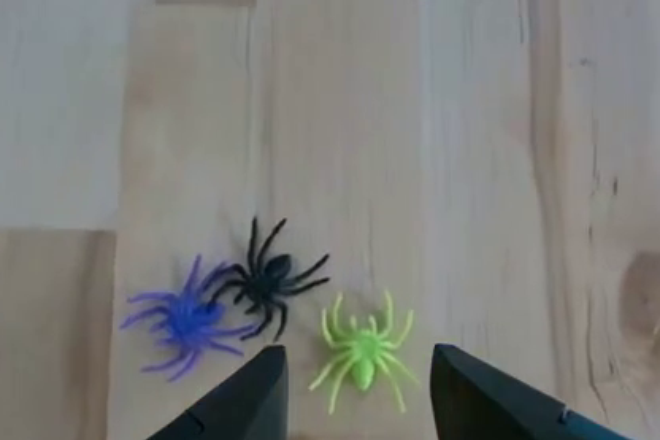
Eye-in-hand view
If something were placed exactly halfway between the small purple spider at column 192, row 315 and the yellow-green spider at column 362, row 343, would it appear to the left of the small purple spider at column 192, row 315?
no
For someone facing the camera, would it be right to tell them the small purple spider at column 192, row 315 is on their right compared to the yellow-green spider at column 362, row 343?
yes
